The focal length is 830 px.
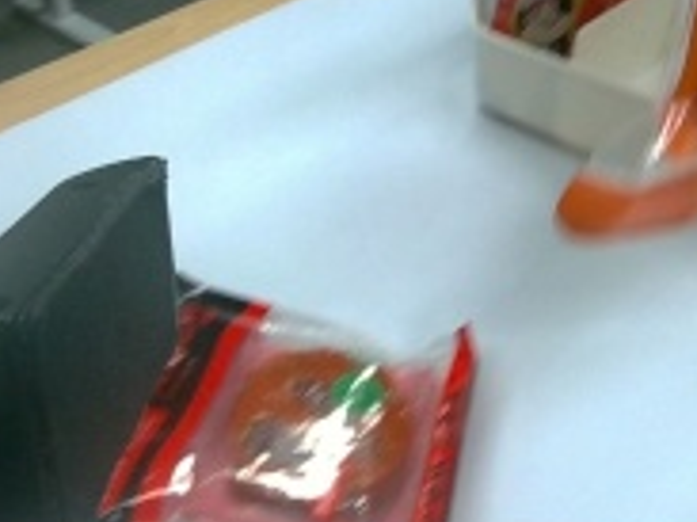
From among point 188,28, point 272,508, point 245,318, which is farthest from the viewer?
point 188,28

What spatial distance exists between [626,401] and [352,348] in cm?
10.3

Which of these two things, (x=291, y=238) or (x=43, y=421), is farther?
(x=291, y=238)

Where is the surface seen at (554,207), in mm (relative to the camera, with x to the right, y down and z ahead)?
(97, -25, 381)

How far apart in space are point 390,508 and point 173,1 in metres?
1.85

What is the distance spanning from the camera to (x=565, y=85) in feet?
1.26

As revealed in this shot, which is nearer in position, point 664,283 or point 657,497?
point 657,497

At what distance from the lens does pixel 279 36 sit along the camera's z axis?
501 millimetres

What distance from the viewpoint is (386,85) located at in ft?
1.51

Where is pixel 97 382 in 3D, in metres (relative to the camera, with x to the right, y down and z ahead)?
(-0.025, 0.012, 0.085)

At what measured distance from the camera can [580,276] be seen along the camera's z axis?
0.35m

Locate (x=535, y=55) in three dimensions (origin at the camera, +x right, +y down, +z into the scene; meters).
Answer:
(0.089, -0.098, 0.385)

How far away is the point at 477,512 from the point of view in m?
0.27

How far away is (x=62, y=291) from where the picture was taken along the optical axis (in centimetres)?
7.7

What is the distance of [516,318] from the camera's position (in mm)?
329

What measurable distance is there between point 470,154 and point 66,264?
0.35 m

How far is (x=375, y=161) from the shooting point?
0.41 m

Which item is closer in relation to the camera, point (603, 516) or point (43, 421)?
point (43, 421)

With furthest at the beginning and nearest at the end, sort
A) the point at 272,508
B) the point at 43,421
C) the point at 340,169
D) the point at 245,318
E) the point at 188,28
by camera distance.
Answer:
the point at 188,28
the point at 340,169
the point at 245,318
the point at 272,508
the point at 43,421

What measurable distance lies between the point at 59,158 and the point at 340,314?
171mm

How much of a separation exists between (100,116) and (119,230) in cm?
36.5

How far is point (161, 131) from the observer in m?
0.42

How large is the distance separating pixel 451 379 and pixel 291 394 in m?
0.06
